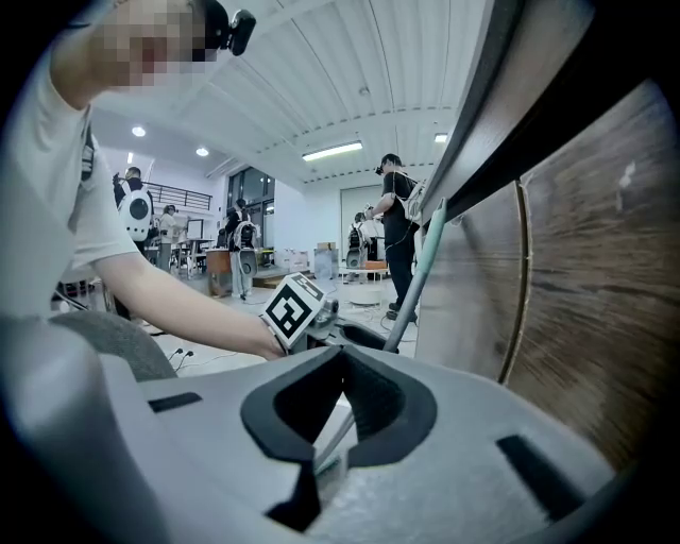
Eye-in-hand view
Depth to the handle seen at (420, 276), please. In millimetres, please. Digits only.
215
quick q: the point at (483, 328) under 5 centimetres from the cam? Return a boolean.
false
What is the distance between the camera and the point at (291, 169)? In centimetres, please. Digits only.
385.7
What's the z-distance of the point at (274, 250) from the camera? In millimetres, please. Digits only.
5502
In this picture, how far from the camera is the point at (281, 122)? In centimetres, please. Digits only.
217.0
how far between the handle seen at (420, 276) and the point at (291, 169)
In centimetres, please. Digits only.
469.3
